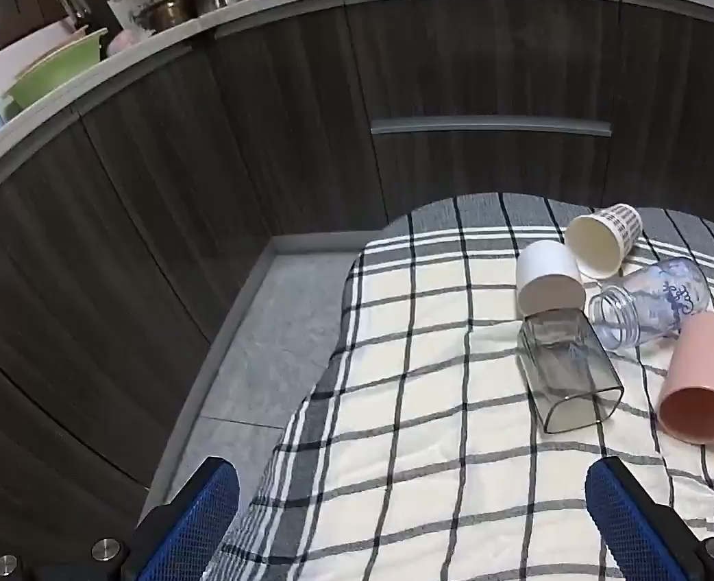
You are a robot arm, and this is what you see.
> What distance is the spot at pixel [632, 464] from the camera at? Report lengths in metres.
About 0.263 m.
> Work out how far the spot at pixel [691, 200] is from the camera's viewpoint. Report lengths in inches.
About 33.1 in.
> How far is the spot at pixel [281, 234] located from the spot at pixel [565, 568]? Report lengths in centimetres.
About 122.8 cm.
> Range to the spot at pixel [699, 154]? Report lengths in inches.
About 29.6 in.
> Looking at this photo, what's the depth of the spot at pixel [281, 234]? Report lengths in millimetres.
About 1325 mm.
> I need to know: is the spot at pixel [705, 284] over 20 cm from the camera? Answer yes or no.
Yes.
